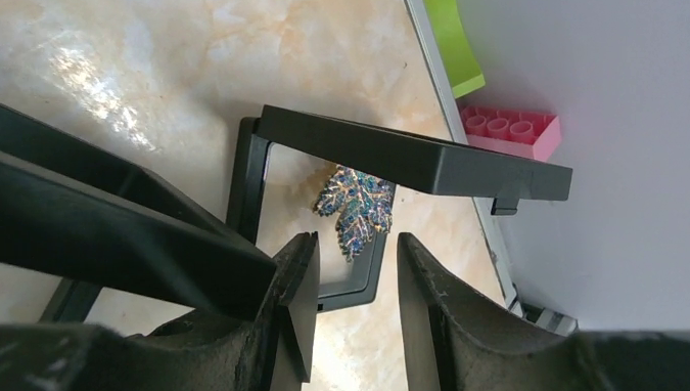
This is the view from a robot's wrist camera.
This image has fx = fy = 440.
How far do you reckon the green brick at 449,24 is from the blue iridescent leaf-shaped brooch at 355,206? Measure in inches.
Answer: 5.7 inches
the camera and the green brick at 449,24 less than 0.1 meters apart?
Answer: nope
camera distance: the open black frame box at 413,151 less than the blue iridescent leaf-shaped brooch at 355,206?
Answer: yep
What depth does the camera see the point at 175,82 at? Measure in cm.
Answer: 12.9 centimeters
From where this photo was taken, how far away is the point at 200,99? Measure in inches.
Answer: 5.3 inches
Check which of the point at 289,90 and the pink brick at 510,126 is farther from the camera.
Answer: the pink brick at 510,126
